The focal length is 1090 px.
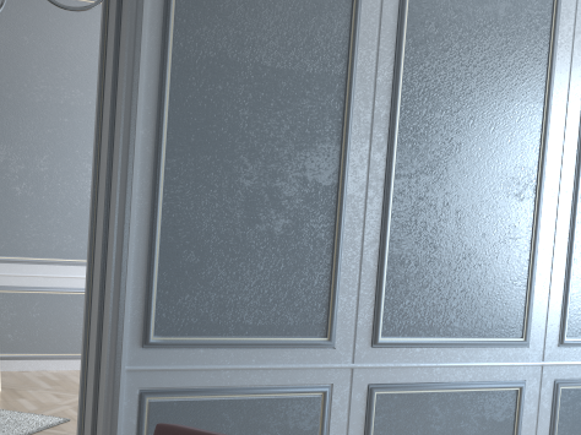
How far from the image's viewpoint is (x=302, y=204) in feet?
14.2

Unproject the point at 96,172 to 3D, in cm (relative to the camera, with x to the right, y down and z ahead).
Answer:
(-73, -17, 419)

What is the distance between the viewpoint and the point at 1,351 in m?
7.45

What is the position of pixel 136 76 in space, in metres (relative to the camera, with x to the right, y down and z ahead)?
(-0.55, -0.50, 3.99)

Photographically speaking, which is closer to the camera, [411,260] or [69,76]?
[411,260]

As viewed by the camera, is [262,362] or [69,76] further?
[69,76]

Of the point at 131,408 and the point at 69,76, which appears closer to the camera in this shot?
the point at 131,408

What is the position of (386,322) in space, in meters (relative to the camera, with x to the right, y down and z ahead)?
(0.40, 0.44, 4.54)

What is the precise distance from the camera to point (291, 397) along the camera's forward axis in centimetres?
435

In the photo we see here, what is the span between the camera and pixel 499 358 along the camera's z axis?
15.8ft

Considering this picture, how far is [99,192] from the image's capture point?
4161 millimetres

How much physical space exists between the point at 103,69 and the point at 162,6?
0.35 metres

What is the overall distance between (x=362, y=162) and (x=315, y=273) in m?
0.50

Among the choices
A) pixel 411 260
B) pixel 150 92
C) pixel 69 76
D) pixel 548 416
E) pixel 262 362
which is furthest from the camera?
pixel 69 76

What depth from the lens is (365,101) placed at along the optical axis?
4.43 meters

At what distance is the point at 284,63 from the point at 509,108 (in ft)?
3.65

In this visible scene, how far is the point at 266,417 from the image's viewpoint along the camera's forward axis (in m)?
4.30

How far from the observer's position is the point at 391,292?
4.54 metres

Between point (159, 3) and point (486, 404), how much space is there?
2246 mm

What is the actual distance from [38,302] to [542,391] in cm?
390

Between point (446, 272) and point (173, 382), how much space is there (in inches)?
51.5

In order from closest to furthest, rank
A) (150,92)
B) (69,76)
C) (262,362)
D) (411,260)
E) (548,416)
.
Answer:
1. (150,92)
2. (262,362)
3. (411,260)
4. (548,416)
5. (69,76)

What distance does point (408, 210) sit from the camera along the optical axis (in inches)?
179
